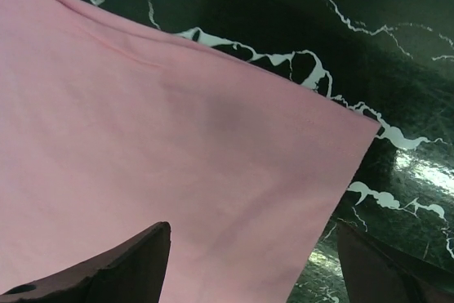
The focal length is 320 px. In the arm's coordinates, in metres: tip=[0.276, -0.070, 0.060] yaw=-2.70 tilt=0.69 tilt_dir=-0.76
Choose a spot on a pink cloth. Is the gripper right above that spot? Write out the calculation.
Pink cloth: at (128, 126)
Where the gripper would land: (275, 204)
Offset right in the image ≈ -0.094 m
Offset up in the image ≈ 0.045 m
Image right, in the arm's axes = (cos(yaw), sin(yaw)) = (cos(-2.70), sin(-2.70)) = (-0.904, -0.427)
Image up, in the arm's axes = (-sin(yaw), cos(yaw)) = (0.427, -0.904)
Move = offset right * image right + offset up * image up = -0.094 * (-0.904, -0.427) + 0.045 * (0.427, -0.904) = (0.104, -0.001) m
Goal = tip + move = (0.276, -0.070) + (0.104, -0.001) = (0.380, -0.071) m
Distance to move = sqrt(0.104^2 + (-0.001)^2) = 0.104 m
Lined up (within 0.02 m)? 0.104 >= 0.02, so no
